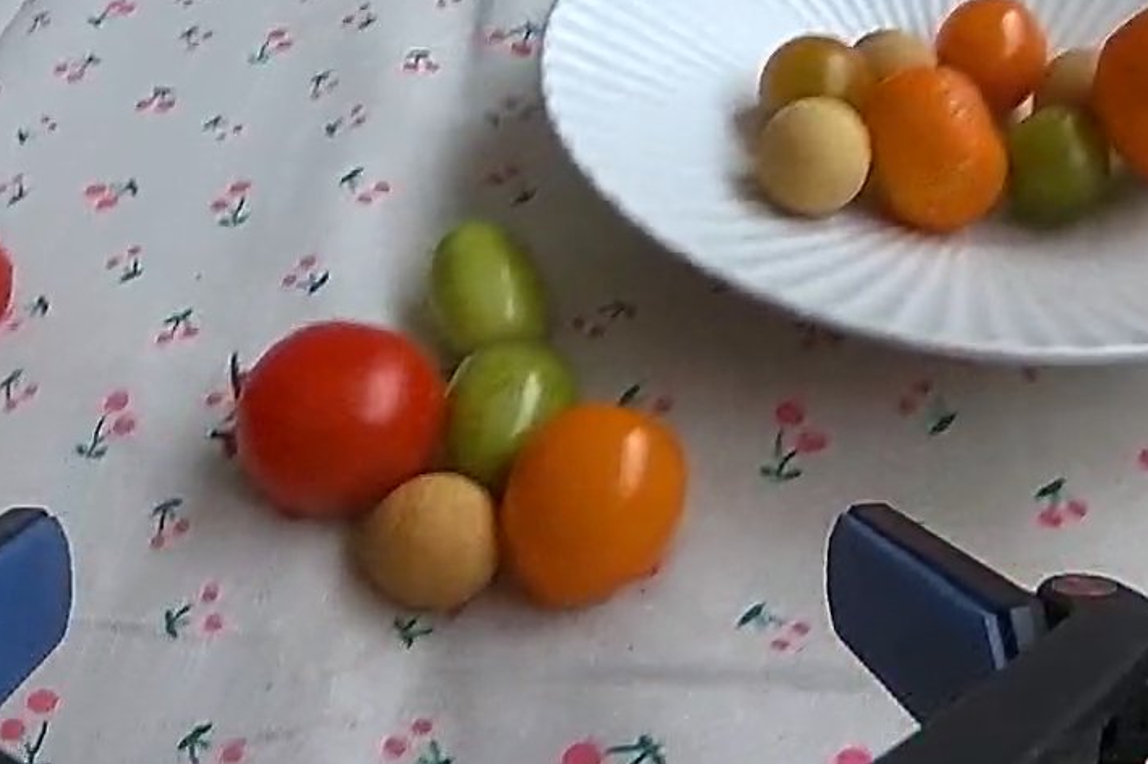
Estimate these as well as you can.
Width-wise, the small red tomato @ (337, 413) comes in at 40mm.
The range from the camera to the small red tomato @ (337, 413) is 221mm.
Along the camera's viewing axis, the white ribbed plate is 305mm out.
